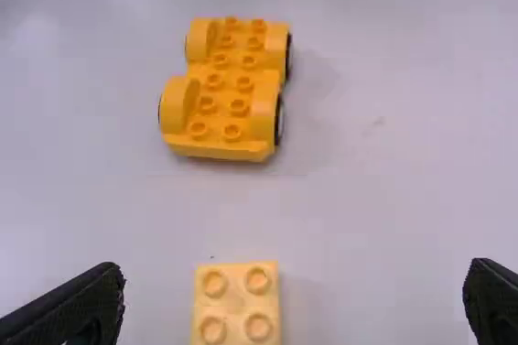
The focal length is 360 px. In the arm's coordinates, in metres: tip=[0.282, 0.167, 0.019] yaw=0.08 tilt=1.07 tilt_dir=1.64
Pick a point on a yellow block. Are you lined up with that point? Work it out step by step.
Yellow block: pixel (236, 312)
Spot straight below the gripper: (293, 323)
Offset right in the picture ≈ -0.021 m
Offset up in the picture ≈ 0.001 m
Picture right, in the arm's axes = (cos(yaw), sin(yaw)) = (cos(0.08), sin(0.08)) = (0.997, 0.080)
Picture up, in the arm's axes = (-sin(yaw), cos(yaw)) = (-0.080, 0.997)
Move = offset right × picture right + offset up × picture up = -0.021 × (0.997, 0.080) + 0.001 × (-0.080, 0.997) = (-0.021, -0.001) m
Goal = tip + move = (0.282, 0.167) + (-0.021, -0.001) = (0.261, 0.166) m
Length of the move = √((-0.021)² + (-0.001)²) = 0.021 m
Lined up (within 0.02 m)? 0.021 ≥ 0.02, so no
